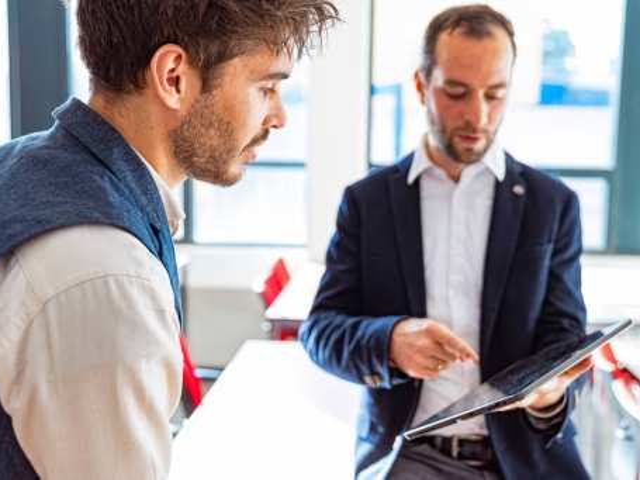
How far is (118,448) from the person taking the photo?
65 cm

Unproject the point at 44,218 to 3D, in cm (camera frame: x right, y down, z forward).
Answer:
(-26, -2, 67)

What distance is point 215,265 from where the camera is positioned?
449 cm

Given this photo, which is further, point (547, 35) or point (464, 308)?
point (547, 35)

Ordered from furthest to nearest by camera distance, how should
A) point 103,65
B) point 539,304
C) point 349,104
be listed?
1. point 349,104
2. point 539,304
3. point 103,65

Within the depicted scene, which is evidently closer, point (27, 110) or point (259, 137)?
point (259, 137)

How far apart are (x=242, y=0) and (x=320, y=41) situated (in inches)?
8.7

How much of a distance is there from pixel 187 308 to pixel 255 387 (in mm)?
2829

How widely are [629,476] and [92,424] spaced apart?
1.20 meters

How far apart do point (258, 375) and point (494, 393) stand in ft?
2.94

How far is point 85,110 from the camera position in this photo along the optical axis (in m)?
0.82

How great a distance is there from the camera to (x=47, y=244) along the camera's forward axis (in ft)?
2.16

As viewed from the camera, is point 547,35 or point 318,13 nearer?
point 318,13

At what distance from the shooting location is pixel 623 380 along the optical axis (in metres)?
1.70

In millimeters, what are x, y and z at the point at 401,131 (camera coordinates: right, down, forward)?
(518, -687, 4441)

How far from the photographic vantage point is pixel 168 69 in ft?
2.79

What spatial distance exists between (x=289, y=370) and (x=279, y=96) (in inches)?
43.0

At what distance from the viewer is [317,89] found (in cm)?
416

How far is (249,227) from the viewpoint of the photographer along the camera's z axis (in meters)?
4.83

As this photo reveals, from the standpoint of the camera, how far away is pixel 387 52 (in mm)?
4323

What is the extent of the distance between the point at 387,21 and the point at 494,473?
3359 millimetres

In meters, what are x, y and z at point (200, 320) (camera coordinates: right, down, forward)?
(-0.77, 0.52, 4.59)

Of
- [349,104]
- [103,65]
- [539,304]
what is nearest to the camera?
[103,65]
